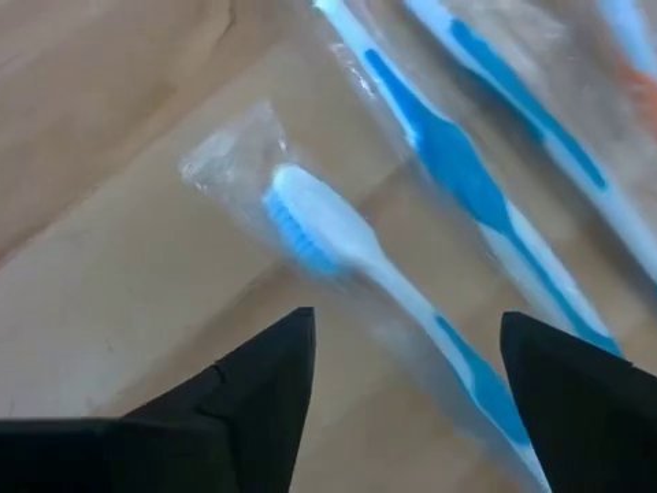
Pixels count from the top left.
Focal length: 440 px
depth reading for the point at (464, 332) = 5 in.
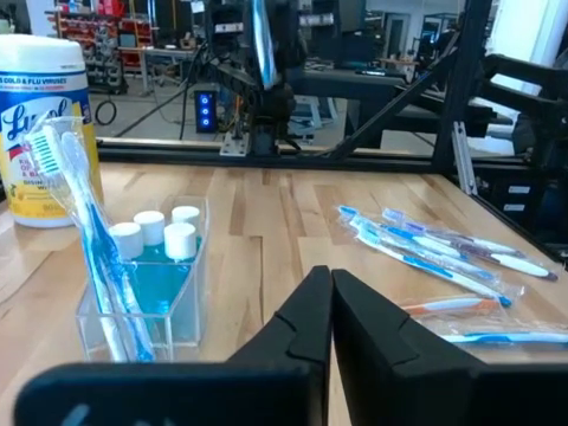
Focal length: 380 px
depth reading for the point at (530, 211) = 32 in.
